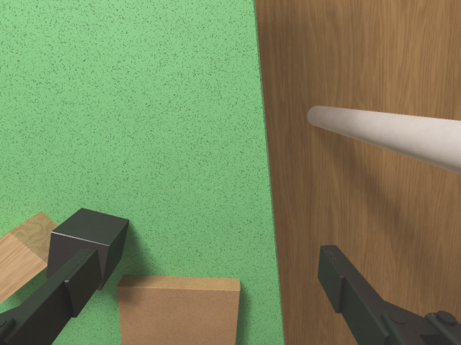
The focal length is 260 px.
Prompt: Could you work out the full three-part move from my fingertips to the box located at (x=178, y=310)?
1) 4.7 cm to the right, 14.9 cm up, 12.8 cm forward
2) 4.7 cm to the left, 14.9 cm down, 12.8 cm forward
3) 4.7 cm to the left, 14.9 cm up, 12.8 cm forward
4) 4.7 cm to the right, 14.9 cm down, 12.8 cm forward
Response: 2) 4.7 cm to the left, 14.9 cm down, 12.8 cm forward

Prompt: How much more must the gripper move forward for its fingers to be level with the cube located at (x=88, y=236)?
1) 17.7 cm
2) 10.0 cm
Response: 2) 10.0 cm

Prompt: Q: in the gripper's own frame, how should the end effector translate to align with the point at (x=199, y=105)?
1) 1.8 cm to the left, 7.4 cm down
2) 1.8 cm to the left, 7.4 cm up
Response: 2) 1.8 cm to the left, 7.4 cm up

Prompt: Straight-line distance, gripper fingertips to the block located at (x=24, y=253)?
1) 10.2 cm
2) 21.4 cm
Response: 2) 21.4 cm

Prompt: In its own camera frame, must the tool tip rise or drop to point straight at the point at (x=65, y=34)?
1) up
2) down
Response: 1) up

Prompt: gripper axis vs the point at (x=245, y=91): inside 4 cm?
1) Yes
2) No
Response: 2) No

